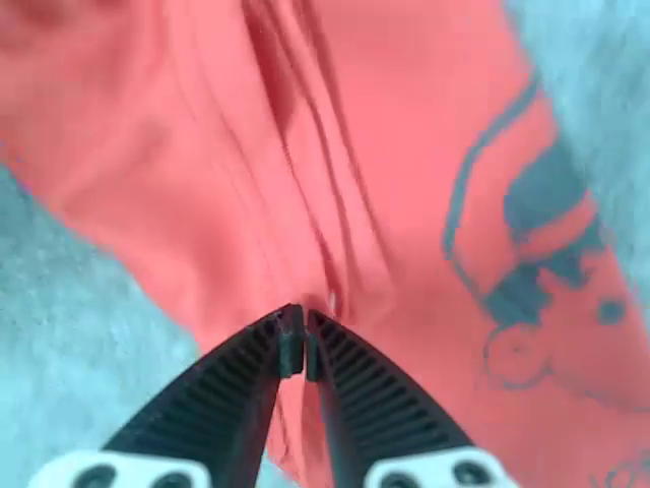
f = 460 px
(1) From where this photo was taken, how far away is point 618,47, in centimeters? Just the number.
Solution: 12.6
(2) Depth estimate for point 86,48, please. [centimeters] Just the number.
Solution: 12.1
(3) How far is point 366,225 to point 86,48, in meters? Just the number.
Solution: 0.090
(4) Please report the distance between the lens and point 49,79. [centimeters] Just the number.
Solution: 12.3
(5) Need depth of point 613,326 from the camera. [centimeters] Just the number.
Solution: 15.8
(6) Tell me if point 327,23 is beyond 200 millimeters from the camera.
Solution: no
